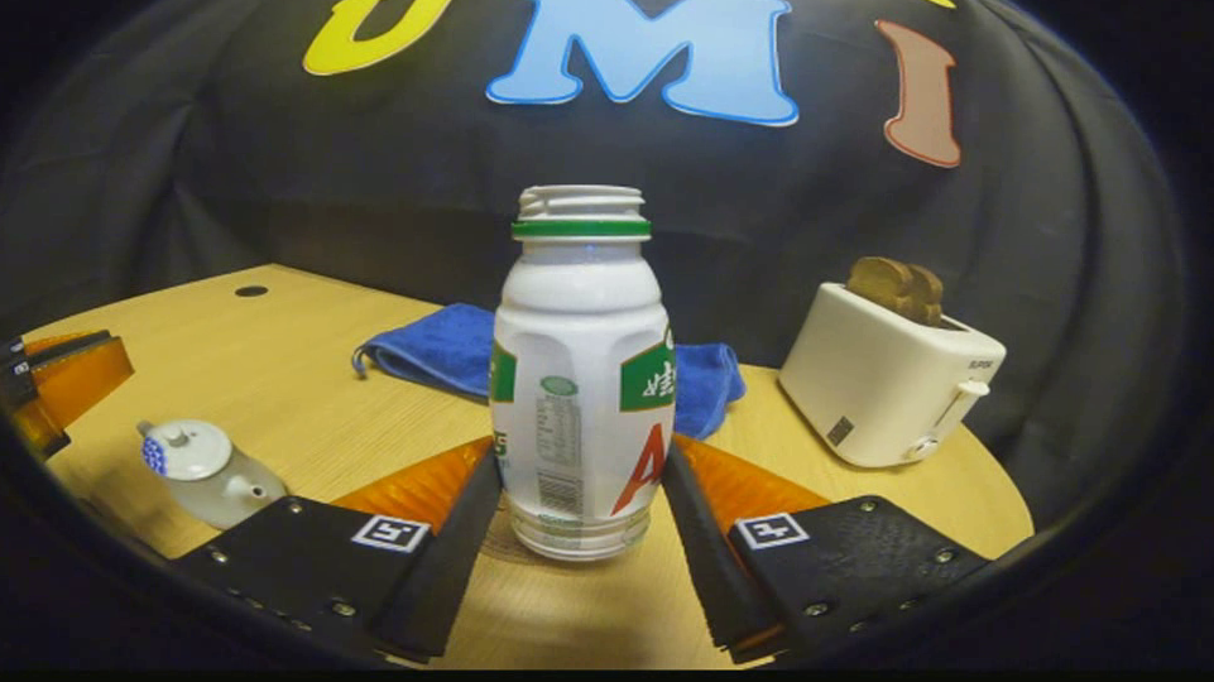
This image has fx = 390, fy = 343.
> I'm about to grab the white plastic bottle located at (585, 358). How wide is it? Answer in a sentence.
A gripper closing on the white plastic bottle located at (585, 358) needs an opening of about 5.5 centimeters.
